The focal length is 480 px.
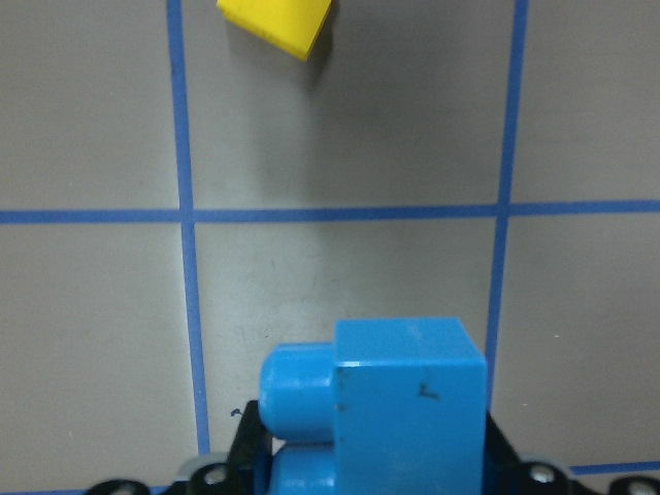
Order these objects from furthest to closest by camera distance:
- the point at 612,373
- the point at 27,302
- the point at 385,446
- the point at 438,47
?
1. the point at 612,373
2. the point at 27,302
3. the point at 438,47
4. the point at 385,446

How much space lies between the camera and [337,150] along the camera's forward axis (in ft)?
1.146

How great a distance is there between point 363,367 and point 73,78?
0.317 meters

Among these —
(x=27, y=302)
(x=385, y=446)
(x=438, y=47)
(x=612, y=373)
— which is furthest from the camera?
(x=612, y=373)

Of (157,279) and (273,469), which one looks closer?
(273,469)

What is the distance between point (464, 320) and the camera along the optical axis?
388mm

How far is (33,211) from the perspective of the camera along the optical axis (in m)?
0.347

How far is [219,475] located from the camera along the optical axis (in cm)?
10.9

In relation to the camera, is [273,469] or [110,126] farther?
[110,126]

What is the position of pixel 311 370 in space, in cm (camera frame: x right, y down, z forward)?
(-0.6, 3.2, 12.7)

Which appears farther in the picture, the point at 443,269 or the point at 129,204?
the point at 443,269

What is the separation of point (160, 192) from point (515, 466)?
305mm

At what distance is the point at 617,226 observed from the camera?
1.233ft

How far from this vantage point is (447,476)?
0.121 metres

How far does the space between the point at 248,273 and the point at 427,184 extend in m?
0.152

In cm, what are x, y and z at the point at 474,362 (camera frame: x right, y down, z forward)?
(3.4, 2.7, 11.5)

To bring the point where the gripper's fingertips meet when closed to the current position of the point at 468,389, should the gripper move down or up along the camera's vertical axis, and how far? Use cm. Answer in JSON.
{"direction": "up", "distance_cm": 2.4}

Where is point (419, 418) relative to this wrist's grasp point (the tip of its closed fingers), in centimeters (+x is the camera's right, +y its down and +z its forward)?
(0.9, -1.6, -4.3)

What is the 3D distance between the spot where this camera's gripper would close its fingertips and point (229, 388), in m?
0.255

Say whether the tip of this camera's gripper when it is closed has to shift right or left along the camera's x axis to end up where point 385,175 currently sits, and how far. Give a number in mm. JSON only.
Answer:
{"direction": "right", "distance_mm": 27}

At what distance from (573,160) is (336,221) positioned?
18.5 centimetres

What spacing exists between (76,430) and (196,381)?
4.27 inches

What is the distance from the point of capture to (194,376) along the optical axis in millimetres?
386

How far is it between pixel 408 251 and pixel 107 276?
230 mm

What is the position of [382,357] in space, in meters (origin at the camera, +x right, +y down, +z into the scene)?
(0.012, 0.026, 0.117)

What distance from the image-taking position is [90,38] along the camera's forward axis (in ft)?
1.057

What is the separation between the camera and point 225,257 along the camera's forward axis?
0.364 meters
